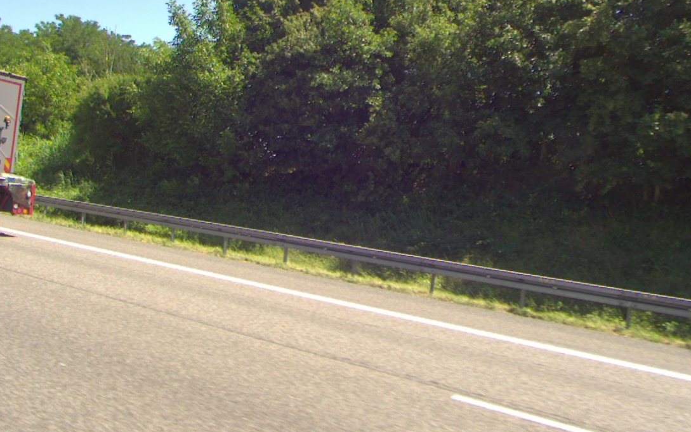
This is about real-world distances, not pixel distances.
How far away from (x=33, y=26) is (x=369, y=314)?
52659mm

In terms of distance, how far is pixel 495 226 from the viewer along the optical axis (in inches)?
736

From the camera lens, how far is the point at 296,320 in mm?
8511

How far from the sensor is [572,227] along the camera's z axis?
18.0 m

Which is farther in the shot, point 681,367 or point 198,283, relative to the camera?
point 198,283

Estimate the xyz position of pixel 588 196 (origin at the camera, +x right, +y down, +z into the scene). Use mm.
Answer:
(7176, -541, 18802)

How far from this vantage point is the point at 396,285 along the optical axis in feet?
50.0

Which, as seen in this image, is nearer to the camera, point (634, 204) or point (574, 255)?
point (574, 255)

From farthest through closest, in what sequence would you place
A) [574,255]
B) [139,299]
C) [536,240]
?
[536,240], [574,255], [139,299]

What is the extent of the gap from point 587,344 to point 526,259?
24.5 feet

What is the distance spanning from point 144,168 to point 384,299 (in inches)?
725

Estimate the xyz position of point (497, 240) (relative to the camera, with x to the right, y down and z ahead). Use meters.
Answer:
(4.33, 0.68, 17.99)

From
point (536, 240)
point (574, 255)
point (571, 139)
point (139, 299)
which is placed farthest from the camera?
point (571, 139)

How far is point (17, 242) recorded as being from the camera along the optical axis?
520 inches

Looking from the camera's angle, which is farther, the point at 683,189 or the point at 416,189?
the point at 416,189

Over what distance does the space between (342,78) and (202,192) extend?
7.29 m

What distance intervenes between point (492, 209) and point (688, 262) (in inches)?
216

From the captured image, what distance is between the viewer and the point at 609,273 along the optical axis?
15.8 m

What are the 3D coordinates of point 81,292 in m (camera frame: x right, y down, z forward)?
(-3.62, 1.01, 8.46)

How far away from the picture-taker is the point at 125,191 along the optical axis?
24082mm

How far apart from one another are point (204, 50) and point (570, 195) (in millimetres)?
13079

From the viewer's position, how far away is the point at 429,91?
20.0 m

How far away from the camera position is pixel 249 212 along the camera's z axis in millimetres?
21902
